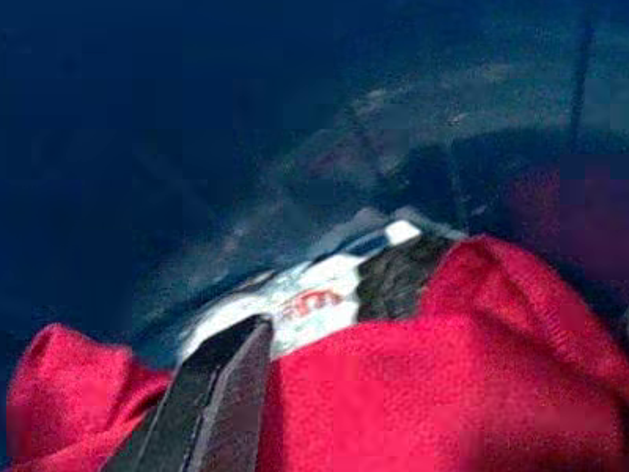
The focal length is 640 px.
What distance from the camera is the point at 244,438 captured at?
9.4 cm

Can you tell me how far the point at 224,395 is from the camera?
0.286 ft

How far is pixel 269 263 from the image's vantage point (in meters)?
0.310

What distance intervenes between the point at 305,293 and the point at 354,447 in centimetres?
16.9

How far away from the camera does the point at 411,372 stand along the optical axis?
0.107 metres

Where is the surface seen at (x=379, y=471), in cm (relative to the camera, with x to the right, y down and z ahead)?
(1.0, 3.7, 10.1)

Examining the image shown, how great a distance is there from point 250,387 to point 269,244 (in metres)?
0.210

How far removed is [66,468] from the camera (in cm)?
11.8

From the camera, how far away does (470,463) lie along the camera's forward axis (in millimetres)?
96

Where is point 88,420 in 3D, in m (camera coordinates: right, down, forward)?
(-0.049, 0.041, 0.145)

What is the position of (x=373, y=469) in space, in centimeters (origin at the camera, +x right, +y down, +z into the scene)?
(1.0, 3.7, 10.1)

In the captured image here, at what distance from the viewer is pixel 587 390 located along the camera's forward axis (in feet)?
0.346

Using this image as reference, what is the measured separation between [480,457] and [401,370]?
0.020 metres

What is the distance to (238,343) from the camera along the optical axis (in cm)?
9.8

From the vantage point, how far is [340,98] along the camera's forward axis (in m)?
0.237
